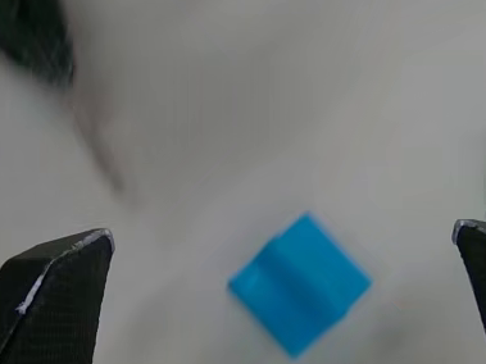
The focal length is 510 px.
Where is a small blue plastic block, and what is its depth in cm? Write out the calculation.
Location: (301, 285)
Opposite edges: (260, 321), (340, 247)
Apparent span = √((340 - 260)² + (321 - 247)²) = 109 px
Real span ≈ 3.3 cm
Distance from the camera = focal length × real span / apparent span = 510 × 3.3 / 109 = 15.4 cm
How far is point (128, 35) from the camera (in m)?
0.18
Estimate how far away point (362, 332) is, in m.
0.15
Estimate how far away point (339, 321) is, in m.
0.14
